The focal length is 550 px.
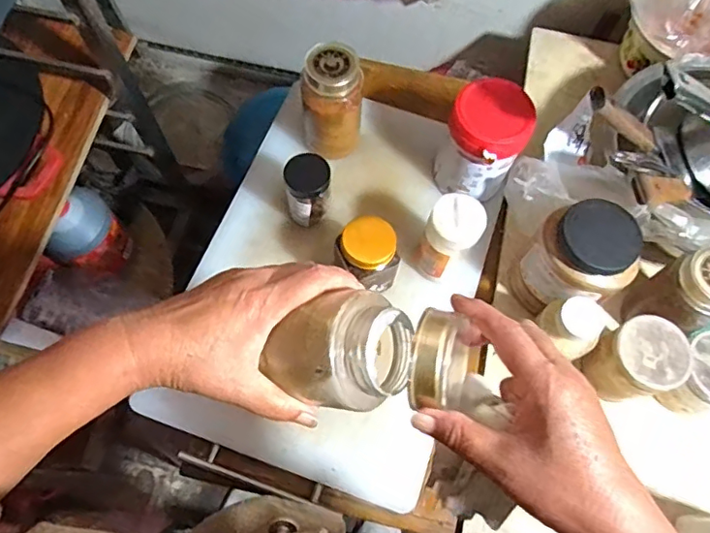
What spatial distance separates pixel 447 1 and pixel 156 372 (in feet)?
2.985

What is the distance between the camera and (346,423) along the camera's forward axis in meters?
0.653

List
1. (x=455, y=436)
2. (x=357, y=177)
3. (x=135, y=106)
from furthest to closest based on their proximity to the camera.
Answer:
(x=135, y=106) → (x=357, y=177) → (x=455, y=436)

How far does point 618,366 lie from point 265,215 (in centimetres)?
47.4

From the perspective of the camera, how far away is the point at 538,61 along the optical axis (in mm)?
878

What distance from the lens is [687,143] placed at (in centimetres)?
70.1

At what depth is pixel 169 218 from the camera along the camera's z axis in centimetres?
124.1

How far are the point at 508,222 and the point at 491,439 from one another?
0.487 meters

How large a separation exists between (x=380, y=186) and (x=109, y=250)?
574 mm

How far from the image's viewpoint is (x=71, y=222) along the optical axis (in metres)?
0.981

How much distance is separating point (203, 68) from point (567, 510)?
1.281 m

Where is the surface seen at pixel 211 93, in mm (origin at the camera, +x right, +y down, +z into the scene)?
(-345, -416, 1327)

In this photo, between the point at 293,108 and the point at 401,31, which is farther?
the point at 401,31

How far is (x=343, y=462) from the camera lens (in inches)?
24.80

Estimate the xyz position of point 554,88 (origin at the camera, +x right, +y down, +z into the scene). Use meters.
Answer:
(0.311, -0.277, 0.859)

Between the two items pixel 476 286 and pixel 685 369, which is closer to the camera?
pixel 685 369

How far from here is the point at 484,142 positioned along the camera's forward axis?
0.654 m

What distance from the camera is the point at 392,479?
629 millimetres

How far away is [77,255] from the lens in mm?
999

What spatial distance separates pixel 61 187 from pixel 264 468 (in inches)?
22.46

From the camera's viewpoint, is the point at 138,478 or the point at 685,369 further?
the point at 138,478

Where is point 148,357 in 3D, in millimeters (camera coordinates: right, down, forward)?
(-128, 56, 343)

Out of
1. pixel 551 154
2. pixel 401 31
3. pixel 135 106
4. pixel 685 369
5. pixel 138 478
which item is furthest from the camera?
pixel 138 478
